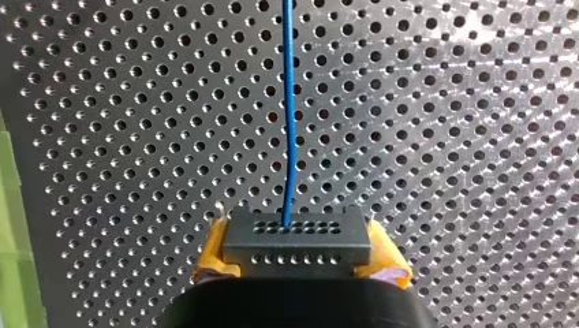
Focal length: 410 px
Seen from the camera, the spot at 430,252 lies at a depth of 35.1 cm.
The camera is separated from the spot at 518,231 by 34.4 cm.
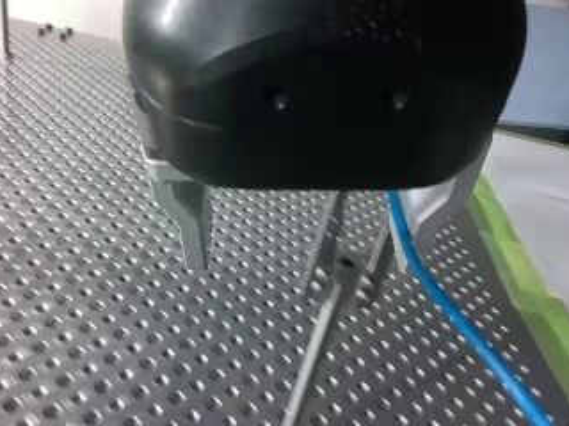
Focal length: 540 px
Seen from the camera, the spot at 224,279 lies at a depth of 38.7 cm.
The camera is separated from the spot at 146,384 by 29.4 cm.
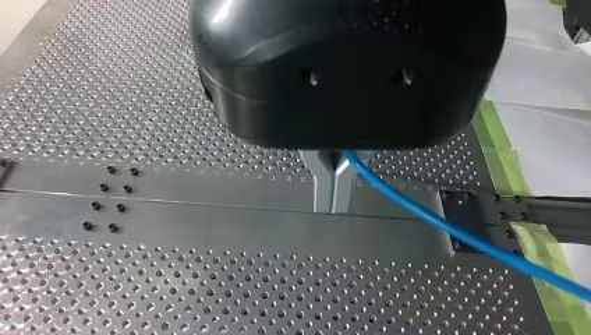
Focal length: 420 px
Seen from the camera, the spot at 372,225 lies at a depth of 54.7 cm.
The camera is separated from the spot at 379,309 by 47.4 cm.
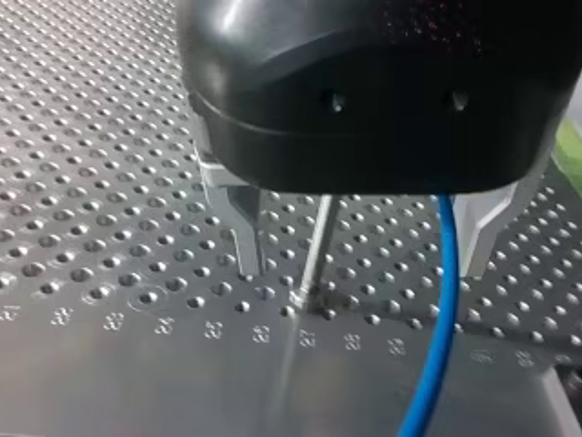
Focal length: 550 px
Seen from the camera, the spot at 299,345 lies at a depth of 23.1 cm.
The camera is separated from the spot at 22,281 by 23.9 cm.
